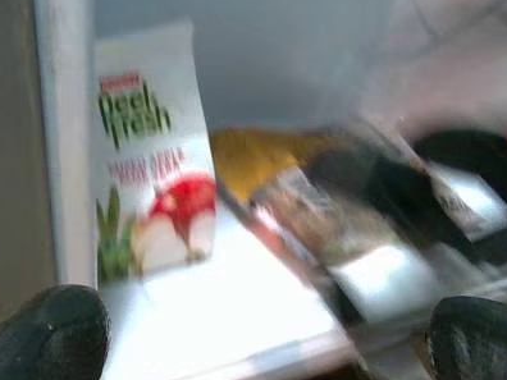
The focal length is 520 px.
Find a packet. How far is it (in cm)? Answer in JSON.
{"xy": [152, 175], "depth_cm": 24.3}
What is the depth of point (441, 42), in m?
0.416
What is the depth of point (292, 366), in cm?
26.4
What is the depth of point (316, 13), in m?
0.378
